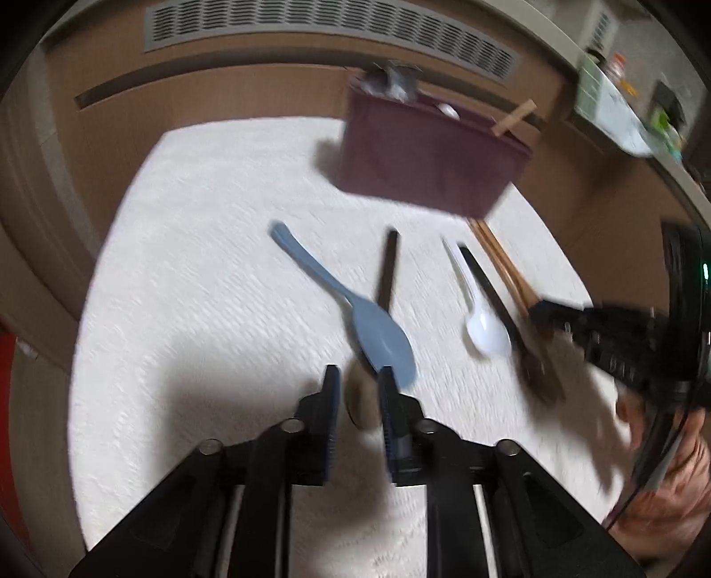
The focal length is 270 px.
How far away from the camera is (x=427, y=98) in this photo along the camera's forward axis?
22.2 centimetres

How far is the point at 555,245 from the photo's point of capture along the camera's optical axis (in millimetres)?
307

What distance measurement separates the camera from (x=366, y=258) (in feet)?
0.68

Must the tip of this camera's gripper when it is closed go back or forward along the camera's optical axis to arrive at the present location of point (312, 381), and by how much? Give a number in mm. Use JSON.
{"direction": "forward", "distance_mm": 19}

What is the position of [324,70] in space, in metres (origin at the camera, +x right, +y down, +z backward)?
(-0.046, -0.328, -0.287)

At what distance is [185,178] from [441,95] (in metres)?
0.41

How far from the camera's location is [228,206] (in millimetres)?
210

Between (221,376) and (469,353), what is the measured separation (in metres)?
0.17

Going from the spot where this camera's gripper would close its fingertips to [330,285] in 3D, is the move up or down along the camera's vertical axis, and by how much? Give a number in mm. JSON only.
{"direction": "up", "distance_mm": 45}

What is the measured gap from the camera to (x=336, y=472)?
124 millimetres

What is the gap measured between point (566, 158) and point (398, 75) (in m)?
0.59

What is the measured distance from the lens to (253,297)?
0.17m

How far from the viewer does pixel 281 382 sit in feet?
0.48

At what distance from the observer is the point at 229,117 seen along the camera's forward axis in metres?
0.31

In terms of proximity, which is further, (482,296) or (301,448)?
(482,296)

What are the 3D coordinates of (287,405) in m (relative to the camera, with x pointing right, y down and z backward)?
(-0.038, 0.058, -0.139)

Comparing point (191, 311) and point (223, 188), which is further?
point (223, 188)

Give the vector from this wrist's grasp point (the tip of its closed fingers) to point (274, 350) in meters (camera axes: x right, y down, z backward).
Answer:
(-0.048, -0.005, -0.024)

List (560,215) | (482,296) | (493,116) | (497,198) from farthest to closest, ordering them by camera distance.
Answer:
1. (560,215)
2. (493,116)
3. (497,198)
4. (482,296)

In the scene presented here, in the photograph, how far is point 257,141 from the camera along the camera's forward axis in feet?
0.93

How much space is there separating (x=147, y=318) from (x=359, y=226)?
18.2 centimetres

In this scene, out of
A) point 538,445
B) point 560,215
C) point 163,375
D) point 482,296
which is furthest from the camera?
point 560,215

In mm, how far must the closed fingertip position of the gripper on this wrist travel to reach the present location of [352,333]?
43

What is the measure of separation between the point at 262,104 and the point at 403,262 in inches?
12.82

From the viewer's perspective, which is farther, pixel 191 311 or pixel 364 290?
pixel 364 290

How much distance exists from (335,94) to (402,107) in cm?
22.6

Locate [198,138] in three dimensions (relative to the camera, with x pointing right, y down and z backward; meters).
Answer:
(-0.210, -0.217, -0.272)
